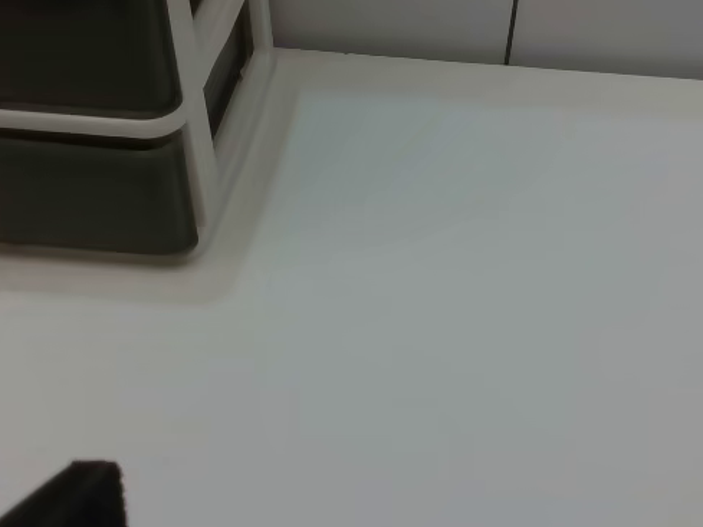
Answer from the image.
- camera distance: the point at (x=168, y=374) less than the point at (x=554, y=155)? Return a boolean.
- true
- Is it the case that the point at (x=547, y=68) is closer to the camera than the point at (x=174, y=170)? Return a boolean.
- false
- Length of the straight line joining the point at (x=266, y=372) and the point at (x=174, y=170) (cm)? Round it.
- 12cm
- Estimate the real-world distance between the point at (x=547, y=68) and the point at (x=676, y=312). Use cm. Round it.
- 25cm
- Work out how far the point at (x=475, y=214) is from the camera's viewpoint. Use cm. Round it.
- 54cm
